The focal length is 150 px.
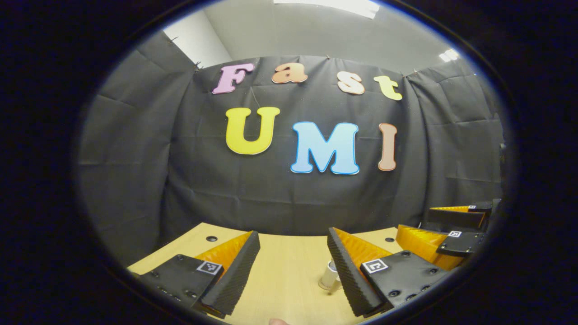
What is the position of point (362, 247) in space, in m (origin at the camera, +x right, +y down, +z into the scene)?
(0.058, 0.073, 0.086)

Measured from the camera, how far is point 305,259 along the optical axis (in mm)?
464

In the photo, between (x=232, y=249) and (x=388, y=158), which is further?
(x=388, y=158)

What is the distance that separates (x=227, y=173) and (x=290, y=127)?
0.422m

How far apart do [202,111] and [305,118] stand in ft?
2.081

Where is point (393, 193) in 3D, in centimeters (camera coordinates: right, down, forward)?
(62.3, 19.4, 68.9)

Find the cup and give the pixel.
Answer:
(328,276)

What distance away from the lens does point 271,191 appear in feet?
2.298

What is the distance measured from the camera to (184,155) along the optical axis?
2.358ft

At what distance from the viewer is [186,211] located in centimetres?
72.9

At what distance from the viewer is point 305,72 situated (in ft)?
2.343

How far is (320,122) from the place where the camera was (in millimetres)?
699

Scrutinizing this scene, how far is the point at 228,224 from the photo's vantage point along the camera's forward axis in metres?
0.705

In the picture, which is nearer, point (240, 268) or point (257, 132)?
point (240, 268)

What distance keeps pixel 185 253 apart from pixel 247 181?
507 millimetres

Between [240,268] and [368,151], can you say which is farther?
[368,151]

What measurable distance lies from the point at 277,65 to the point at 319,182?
0.849 metres

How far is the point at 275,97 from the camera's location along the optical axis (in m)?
0.714
